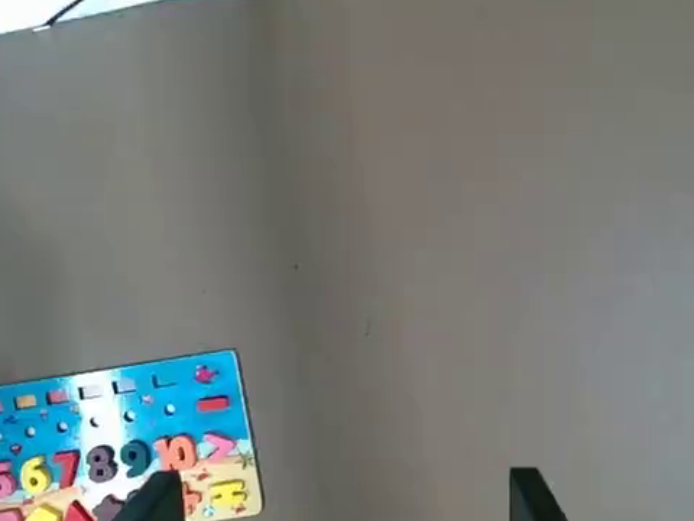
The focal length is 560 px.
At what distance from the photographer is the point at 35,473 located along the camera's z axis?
2.036 feet

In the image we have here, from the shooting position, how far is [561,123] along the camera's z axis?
56.4 cm

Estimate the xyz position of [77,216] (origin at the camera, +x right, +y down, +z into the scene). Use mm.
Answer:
(-290, -47, 622)

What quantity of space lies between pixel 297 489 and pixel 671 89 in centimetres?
57.0

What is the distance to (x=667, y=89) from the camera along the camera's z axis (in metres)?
0.552

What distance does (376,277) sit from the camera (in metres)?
0.586

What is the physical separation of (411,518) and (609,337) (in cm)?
28.1

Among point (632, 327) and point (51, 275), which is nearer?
point (632, 327)

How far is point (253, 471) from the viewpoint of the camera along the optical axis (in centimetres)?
59.6

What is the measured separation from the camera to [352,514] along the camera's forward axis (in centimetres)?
58.8

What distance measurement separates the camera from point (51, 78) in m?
0.626

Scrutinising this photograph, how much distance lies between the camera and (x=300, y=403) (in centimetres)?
59.5

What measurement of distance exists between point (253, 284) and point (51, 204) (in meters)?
0.238

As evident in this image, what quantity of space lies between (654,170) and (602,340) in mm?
183

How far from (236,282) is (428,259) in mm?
205

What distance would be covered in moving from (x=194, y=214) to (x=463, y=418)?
1.170 feet

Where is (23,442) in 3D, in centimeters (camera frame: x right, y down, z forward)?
(-35.2, 19.9, 62.5)

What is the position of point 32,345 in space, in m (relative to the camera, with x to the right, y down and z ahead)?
(-0.343, 0.093, 0.628)

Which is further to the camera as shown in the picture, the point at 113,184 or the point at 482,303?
the point at 113,184

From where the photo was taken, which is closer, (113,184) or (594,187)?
(594,187)

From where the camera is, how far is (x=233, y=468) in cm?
59.8
